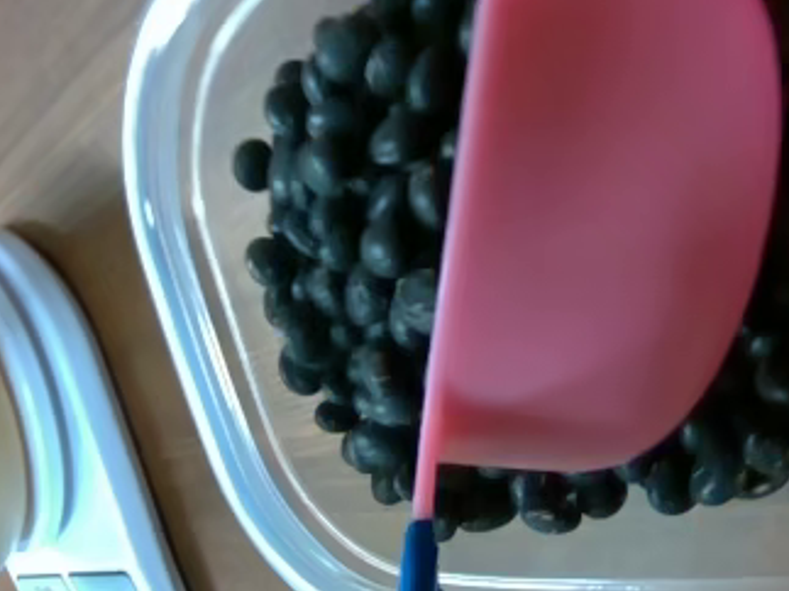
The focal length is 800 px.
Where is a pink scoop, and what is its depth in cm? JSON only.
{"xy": [621, 101], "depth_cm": 8.5}
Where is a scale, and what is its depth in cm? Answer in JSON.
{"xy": [91, 565], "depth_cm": 34.0}
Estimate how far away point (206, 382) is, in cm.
15.0
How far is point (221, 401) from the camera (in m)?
0.151
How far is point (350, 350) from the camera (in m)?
0.134
